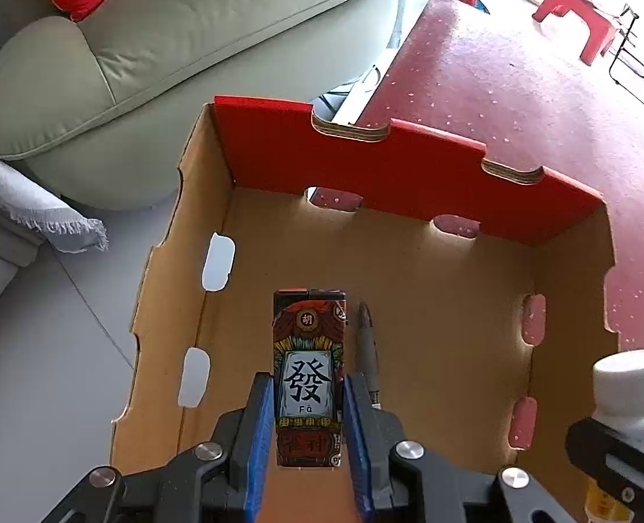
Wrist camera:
**Who's farther from the camera here, the surface at (209, 488) or the surface at (127, 222)?**
surface at (127, 222)

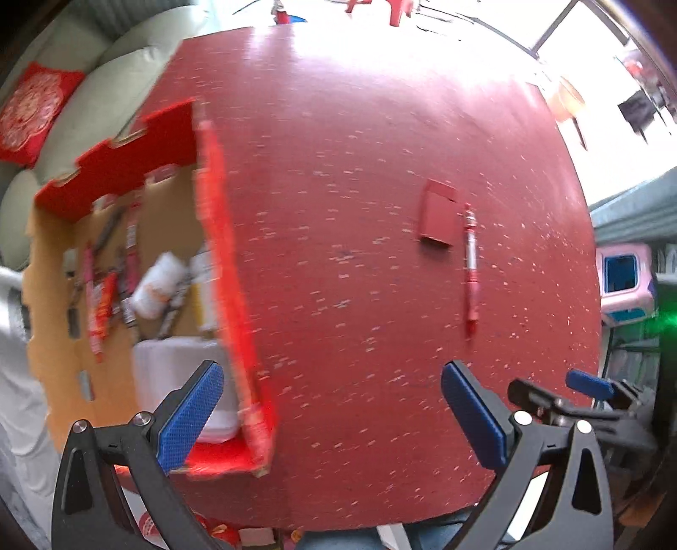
**Who's farther from the camera here, the surface at (200, 394) or the surface at (474, 491)?**
surface at (474, 491)

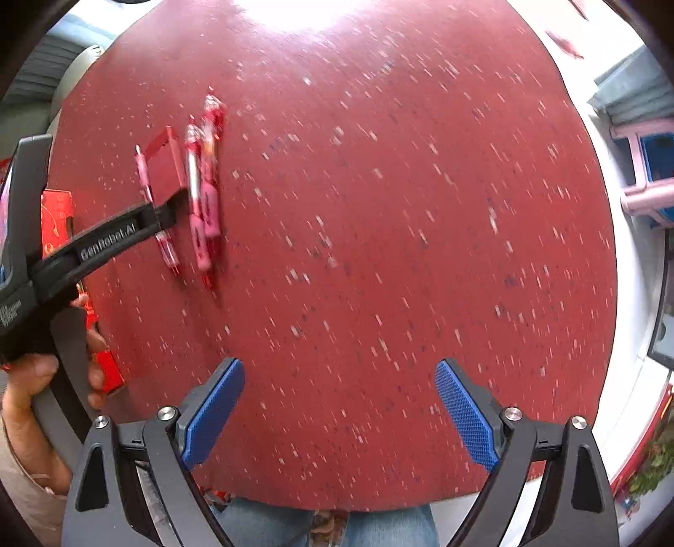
**Who's farther from the camera here, the surface at (273, 439) or the surface at (434, 344)?**
surface at (273, 439)

